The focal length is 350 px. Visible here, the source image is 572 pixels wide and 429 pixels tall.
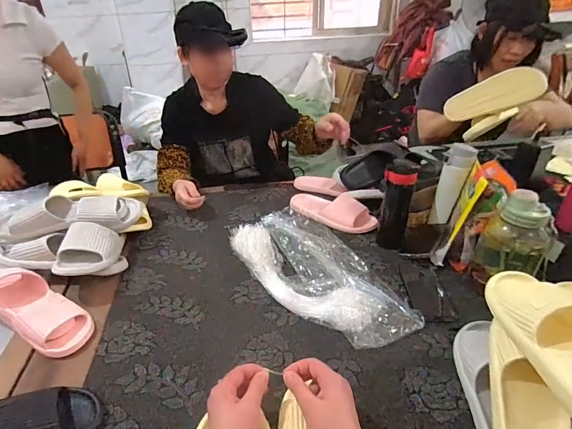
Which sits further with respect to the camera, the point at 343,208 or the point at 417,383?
the point at 343,208

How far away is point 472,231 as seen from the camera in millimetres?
782

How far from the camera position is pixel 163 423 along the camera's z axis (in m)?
0.499

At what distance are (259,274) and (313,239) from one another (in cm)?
19.9

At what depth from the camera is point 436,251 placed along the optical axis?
830mm

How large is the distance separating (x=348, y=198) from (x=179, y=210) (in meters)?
0.494

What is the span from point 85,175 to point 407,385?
1.332 meters

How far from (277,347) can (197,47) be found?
897 millimetres

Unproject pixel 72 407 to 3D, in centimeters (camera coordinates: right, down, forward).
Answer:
(-31.0, 28.0, 49.0)

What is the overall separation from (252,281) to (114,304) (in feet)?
0.941

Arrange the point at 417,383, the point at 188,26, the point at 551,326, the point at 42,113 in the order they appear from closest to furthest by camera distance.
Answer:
the point at 551,326 < the point at 417,383 < the point at 188,26 < the point at 42,113

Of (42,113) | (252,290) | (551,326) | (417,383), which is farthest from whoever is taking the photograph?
(42,113)

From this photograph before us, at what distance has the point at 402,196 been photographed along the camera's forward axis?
0.838 meters

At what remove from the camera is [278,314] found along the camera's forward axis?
0.687 metres

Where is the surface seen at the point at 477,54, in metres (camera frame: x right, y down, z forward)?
(0.674, -0.564, 1.306)

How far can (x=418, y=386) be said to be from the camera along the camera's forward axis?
56.6 cm

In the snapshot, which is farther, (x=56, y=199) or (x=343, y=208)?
(x=343, y=208)

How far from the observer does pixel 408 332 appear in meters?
0.651

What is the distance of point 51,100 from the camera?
124.4cm

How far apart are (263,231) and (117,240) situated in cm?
34.2

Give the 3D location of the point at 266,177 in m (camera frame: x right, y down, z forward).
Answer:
(-0.084, -0.150, 1.457)

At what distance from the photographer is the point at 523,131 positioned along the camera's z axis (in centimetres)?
121.5

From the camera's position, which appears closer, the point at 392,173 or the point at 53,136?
the point at 392,173
